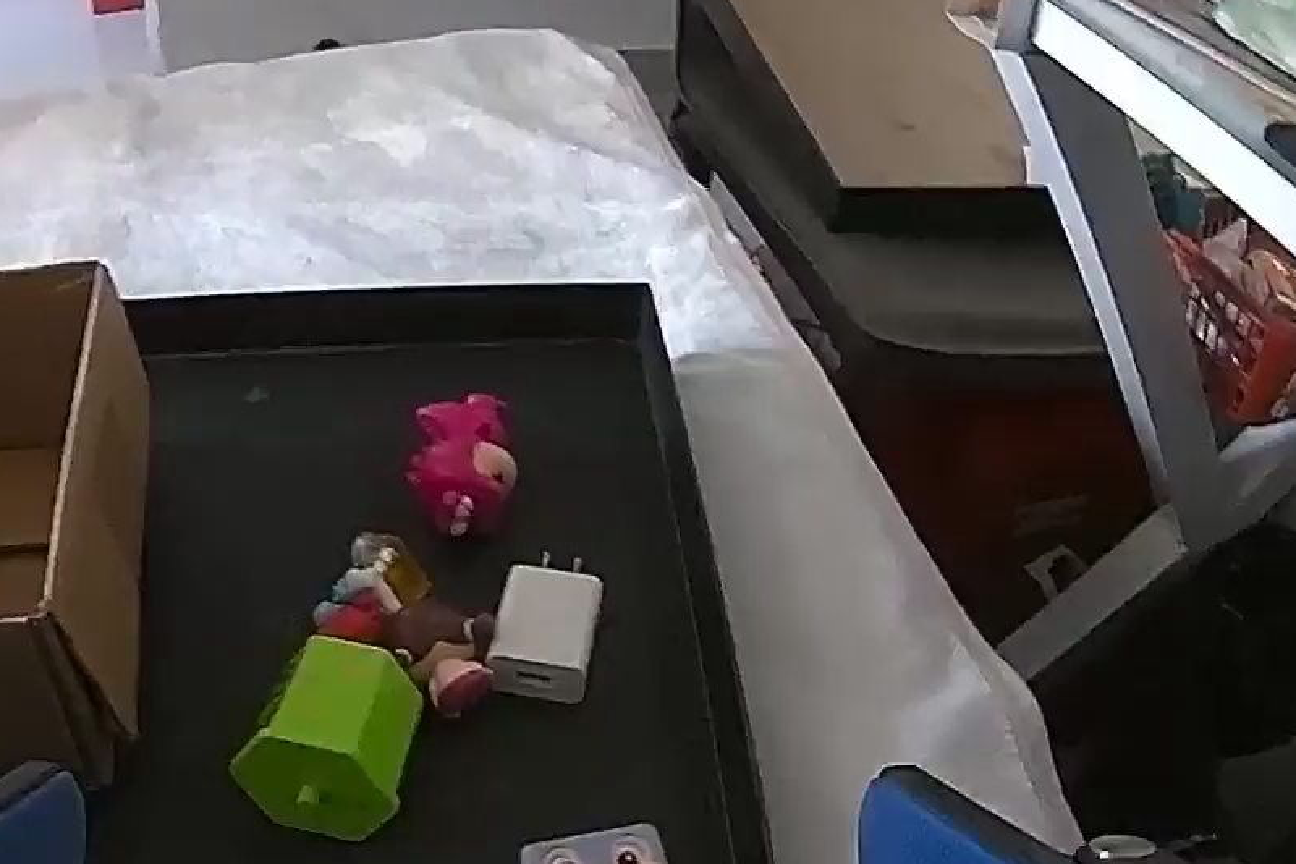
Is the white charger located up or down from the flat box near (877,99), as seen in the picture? down
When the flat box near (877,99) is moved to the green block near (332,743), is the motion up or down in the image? down
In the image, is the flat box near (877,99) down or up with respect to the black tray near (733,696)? up
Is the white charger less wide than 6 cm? yes
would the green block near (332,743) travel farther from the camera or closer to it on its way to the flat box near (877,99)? farther
